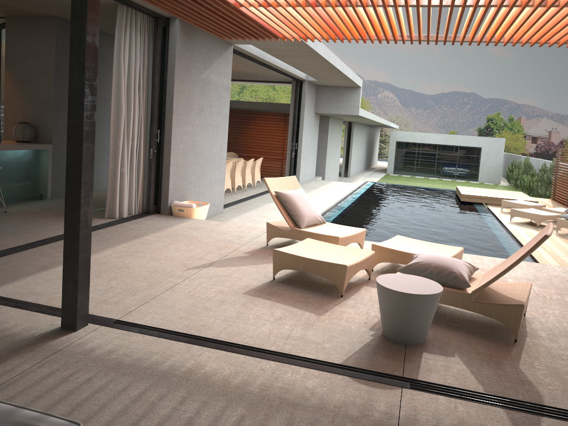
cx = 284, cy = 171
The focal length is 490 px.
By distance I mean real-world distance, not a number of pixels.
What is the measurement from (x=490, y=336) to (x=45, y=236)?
4.73 m

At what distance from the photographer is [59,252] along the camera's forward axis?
5087 mm

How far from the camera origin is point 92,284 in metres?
4.20

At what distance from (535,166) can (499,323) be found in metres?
24.5

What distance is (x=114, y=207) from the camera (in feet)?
22.5

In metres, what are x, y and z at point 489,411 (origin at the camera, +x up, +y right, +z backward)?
(-1.28, 1.10, -2.62)

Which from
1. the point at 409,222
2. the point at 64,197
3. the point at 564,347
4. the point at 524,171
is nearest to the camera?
the point at 564,347

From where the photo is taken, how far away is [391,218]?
10.5m

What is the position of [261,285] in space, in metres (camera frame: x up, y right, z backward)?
(-1.04, -0.21, -4.48)

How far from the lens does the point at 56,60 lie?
7.92 metres

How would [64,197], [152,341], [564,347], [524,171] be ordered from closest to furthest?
1. [152,341]
2. [564,347]
3. [64,197]
4. [524,171]

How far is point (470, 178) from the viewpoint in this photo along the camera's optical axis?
3032 centimetres

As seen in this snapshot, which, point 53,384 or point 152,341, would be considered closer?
point 53,384

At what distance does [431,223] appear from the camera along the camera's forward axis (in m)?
10.2

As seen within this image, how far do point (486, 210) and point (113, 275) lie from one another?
10.7 metres

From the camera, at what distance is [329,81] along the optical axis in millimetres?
14941

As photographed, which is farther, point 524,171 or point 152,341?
point 524,171

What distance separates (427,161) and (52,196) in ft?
86.1

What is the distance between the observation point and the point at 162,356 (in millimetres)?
2967

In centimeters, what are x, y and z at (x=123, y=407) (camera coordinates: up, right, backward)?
(-117, -79, -242)

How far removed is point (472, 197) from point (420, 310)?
37.5 feet

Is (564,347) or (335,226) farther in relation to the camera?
(335,226)

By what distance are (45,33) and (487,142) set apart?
89.3 ft
